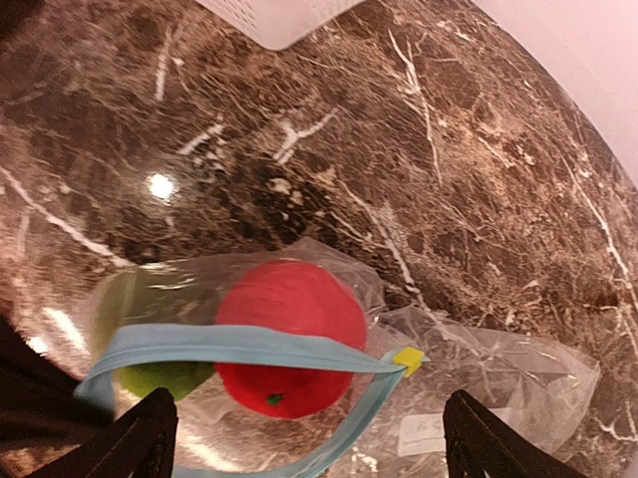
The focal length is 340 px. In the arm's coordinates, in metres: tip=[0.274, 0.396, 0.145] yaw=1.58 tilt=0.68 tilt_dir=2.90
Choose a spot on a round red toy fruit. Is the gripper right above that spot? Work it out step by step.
Round red toy fruit: at (284, 296)
Going straight down, the gripper lands at: (291, 383)
Offset right in the image ≈ -0.003 m
Offset up in the image ≈ 0.037 m
Image right, in the arm's axes = (cos(yaw), sin(yaw)) = (cos(1.58), sin(1.58)) = (-0.009, 1.000)
Image up, in the arm's axes = (-sin(yaw), cos(yaw)) = (-1.000, -0.009)
Move = offset right × image right + offset up × image up = -0.003 × (-0.009, 1.000) + 0.037 × (-1.000, -0.009) = (-0.037, -0.003) m
Goal = tip + move = (0.274, 0.396) + (-0.037, -0.003) = (0.237, 0.393) m
Distance to move = √((-0.037)² + (-0.003)²) = 0.037 m
Lined up (within 0.02 m)? 0.037 ≥ 0.02, so no
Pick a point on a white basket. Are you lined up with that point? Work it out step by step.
White basket: at (275, 24)
Going straight down, the gripper lands at: (291, 383)
Offset right in the image ≈ -0.008 m
Offset up in the image ≈ 0.264 m
Image right, in the arm's axes = (cos(yaw), sin(yaw)) = (cos(1.58), sin(1.58)) = (-0.009, 1.000)
Image up, in the arm's axes = (-sin(yaw), cos(yaw)) = (-1.000, -0.009)
Move = offset right × image right + offset up × image up = -0.008 × (-0.009, 1.000) + 0.264 × (-1.000, -0.009) = (-0.264, -0.010) m
Goal = tip + move = (0.274, 0.396) + (-0.264, -0.010) = (0.010, 0.386) m
Distance to move = √((-0.264)² + (-0.010)²) = 0.264 m
Lined up (within 0.02 m)? 0.264 ≥ 0.02, so no
